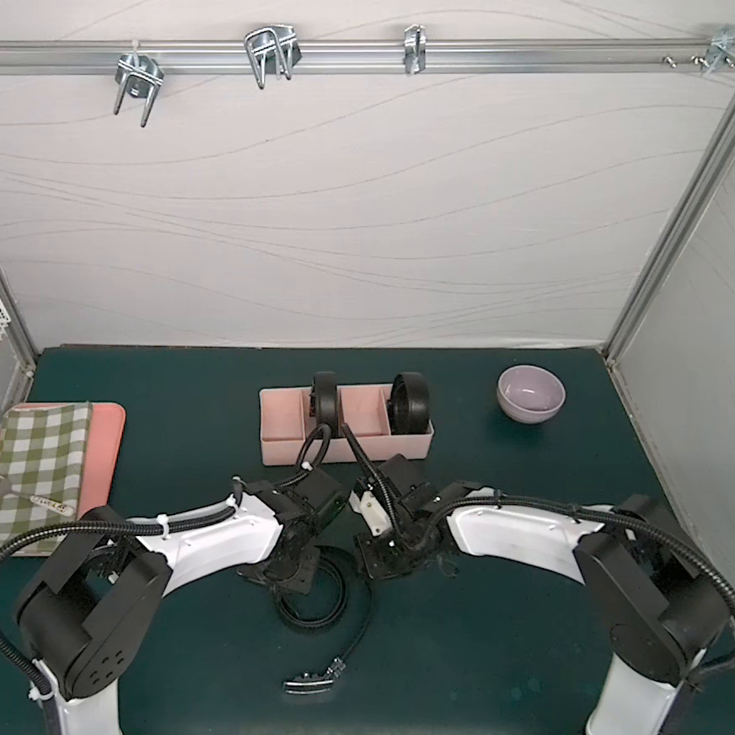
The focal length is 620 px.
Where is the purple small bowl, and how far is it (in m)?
(526, 394), 1.138 m
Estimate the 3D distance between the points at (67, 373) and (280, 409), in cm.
45.5
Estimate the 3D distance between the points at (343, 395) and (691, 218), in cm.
64.5
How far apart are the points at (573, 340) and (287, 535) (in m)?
0.885
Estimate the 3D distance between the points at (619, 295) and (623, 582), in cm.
84.5
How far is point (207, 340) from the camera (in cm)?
124.7
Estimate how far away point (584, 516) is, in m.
0.549
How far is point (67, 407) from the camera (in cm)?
113.0
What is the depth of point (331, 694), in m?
0.827
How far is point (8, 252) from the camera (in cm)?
108.4
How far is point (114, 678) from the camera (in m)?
0.503
